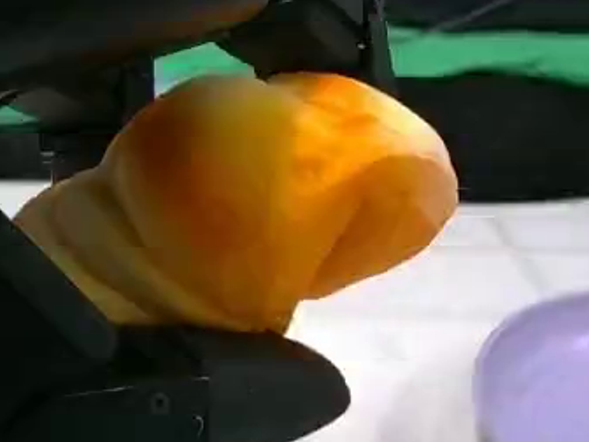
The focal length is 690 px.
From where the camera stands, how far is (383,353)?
315mm

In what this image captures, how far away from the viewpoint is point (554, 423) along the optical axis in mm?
252

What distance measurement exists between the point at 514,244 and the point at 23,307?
39.7cm

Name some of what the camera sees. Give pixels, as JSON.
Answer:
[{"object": "bread", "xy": [242, 200]}]

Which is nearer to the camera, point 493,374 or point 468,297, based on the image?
point 493,374

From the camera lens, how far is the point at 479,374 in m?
0.247

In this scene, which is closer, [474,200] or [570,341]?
[570,341]

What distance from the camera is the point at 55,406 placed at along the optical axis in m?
0.084

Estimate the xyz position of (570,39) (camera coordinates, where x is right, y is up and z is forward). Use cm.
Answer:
(28.1, 18.6, 69.7)

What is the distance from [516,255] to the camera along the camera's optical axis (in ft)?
1.391

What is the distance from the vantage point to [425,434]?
0.851 feet

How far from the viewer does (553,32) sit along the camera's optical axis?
2.673ft

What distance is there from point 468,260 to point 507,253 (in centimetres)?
3.0

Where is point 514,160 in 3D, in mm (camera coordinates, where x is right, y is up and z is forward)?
(170, 47, 537)

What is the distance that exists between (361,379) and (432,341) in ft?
0.159

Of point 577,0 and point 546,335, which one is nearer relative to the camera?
point 546,335

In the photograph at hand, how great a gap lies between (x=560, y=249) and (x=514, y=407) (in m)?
0.201

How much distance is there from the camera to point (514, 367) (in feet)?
0.887
